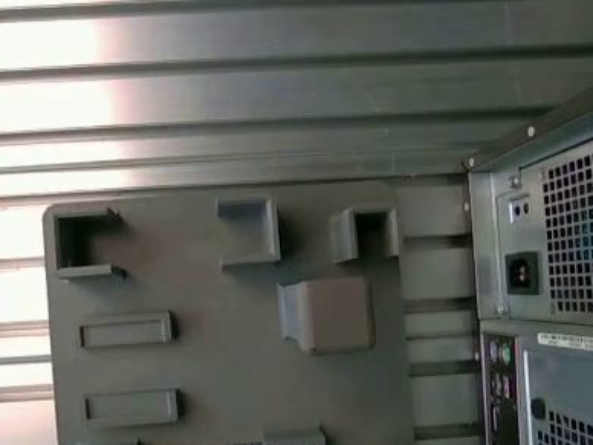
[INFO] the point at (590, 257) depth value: 297 mm.
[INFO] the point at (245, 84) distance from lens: 392 mm.
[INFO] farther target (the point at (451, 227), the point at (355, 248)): The point at (451, 227).
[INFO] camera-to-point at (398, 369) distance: 377 mm.
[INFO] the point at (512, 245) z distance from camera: 371 mm.
